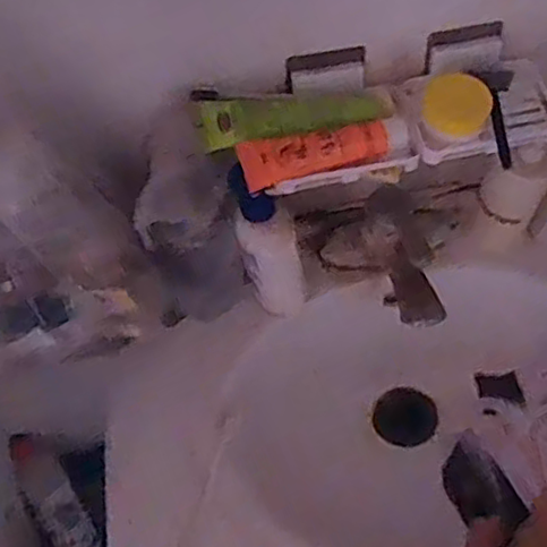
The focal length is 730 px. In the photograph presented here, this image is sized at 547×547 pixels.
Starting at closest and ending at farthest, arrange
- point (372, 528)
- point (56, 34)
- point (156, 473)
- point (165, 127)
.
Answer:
point (56, 34) → point (165, 127) → point (156, 473) → point (372, 528)

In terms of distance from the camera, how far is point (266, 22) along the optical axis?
0.578 m

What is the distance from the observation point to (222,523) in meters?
0.664

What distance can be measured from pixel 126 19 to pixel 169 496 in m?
0.402

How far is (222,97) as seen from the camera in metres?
0.591

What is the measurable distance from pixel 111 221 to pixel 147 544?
27.2cm

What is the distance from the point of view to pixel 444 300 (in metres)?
0.858

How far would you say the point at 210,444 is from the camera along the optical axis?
688mm

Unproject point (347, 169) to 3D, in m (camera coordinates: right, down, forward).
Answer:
(0.061, -0.087, 0.591)

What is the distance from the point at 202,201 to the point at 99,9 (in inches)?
6.82

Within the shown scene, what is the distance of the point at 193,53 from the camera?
0.569 m

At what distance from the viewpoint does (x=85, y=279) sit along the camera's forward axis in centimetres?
58.6

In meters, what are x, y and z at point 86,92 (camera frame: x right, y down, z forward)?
(-0.142, -0.139, 0.551)

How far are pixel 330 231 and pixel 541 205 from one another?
21.7 centimetres

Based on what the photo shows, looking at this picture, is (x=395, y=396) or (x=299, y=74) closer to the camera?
(x=299, y=74)

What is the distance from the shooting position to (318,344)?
848mm

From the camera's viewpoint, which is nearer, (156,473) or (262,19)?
(262,19)

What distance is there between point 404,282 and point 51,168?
0.334 metres

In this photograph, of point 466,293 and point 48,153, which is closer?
point 48,153

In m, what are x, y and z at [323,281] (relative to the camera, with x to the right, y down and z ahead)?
(0.054, 0.006, 0.784)

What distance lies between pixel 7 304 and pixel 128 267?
0.309ft

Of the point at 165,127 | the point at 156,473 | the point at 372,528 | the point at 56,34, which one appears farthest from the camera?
the point at 372,528

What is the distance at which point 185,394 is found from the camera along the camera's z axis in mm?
697
